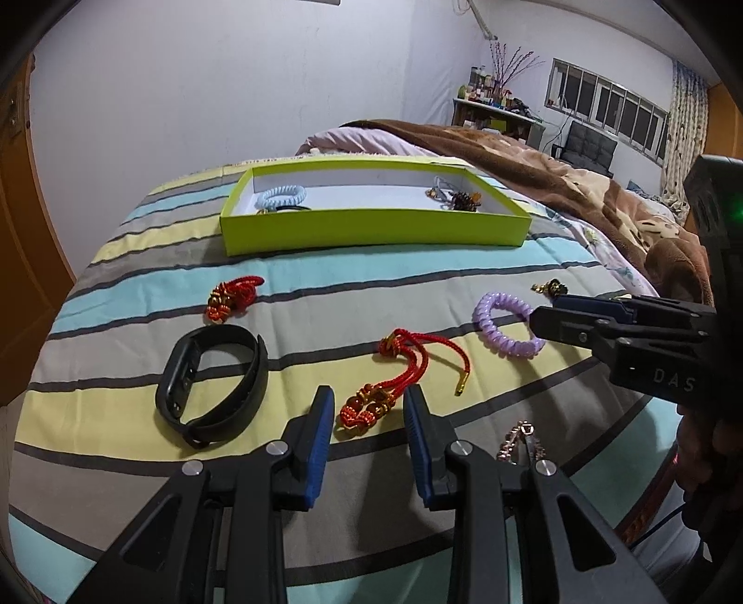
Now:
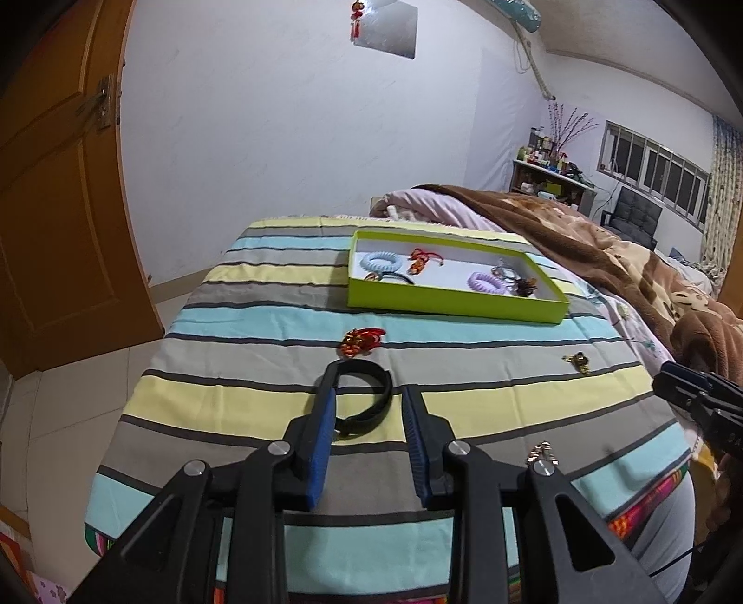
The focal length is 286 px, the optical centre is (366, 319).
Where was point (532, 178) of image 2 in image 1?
[474, 115]
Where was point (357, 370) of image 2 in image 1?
[227, 341]
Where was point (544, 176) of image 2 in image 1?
[487, 113]
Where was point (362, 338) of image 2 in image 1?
[231, 294]
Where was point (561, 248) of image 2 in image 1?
[511, 174]
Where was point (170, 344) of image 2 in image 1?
[47, 347]
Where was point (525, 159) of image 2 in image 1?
[466, 97]
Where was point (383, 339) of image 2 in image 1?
[265, 291]
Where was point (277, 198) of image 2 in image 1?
[201, 165]
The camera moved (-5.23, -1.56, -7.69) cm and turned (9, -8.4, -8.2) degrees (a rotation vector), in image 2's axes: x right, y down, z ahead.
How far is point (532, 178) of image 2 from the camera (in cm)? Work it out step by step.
In image 1: (474, 115)
Lens distortion: too large to triangulate
Depth by eye ≈ 203.9 cm
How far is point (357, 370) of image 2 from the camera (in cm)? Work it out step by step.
In image 1: (227, 341)
Lens distortion: too large to triangulate
Depth by eye ≈ 22.8 cm
